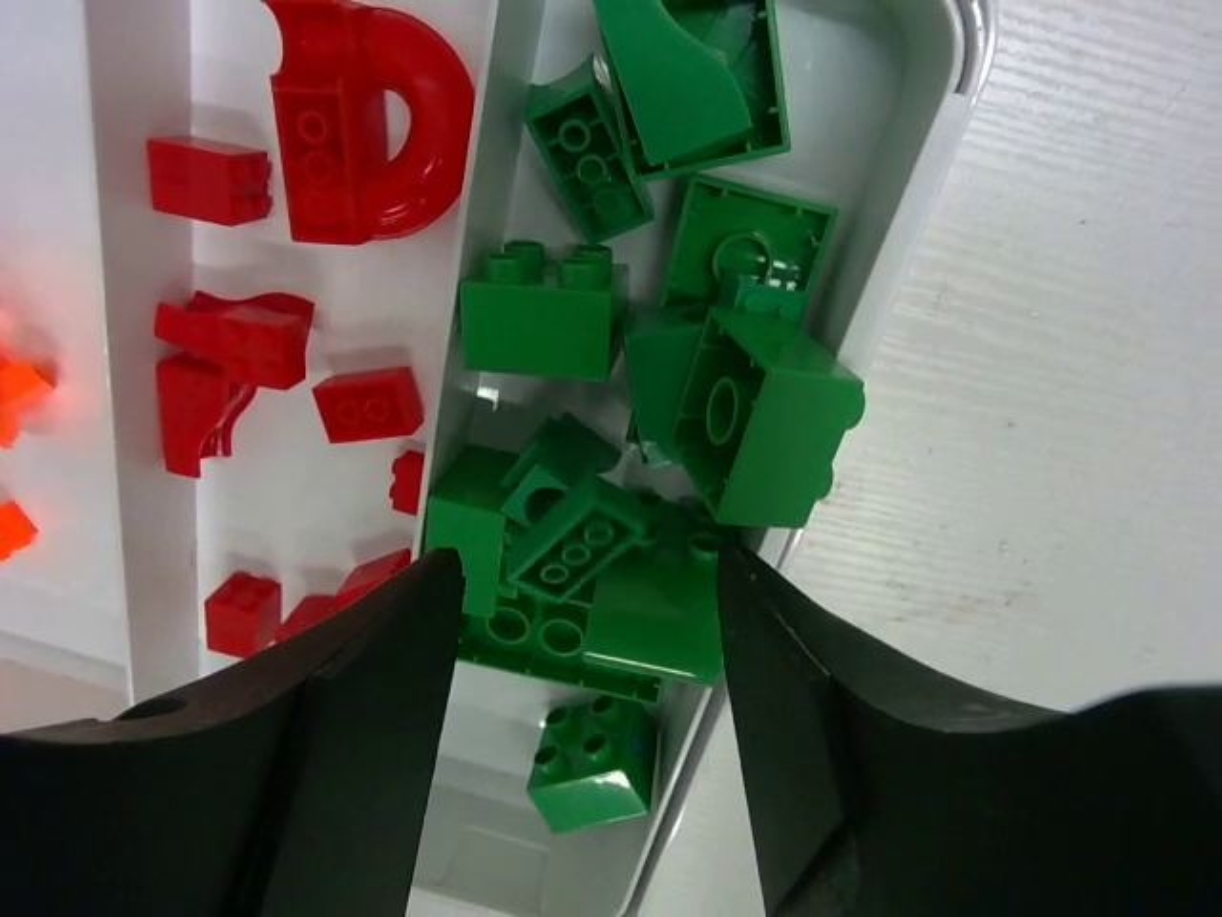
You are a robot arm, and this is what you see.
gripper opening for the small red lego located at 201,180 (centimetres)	1.8
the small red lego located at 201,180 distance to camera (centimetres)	17.0
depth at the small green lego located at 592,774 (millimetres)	211
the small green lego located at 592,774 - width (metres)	0.035
